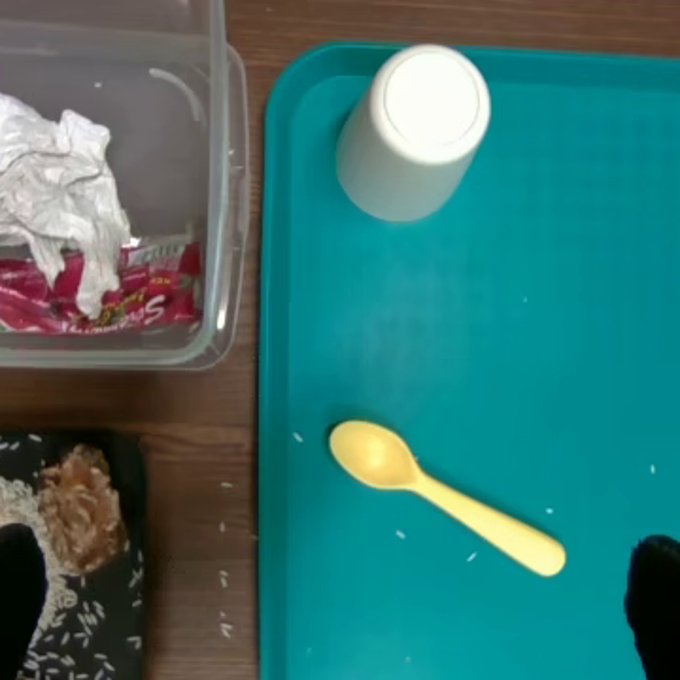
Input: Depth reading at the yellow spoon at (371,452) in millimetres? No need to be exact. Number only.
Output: 350
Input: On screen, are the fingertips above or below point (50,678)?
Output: above
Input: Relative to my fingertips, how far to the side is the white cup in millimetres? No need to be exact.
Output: right 35
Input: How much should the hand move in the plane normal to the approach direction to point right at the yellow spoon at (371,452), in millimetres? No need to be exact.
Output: right 19; down 138
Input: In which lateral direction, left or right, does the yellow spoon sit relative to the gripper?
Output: right
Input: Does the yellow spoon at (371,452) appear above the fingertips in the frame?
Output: yes
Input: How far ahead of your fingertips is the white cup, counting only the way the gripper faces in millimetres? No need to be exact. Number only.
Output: 222
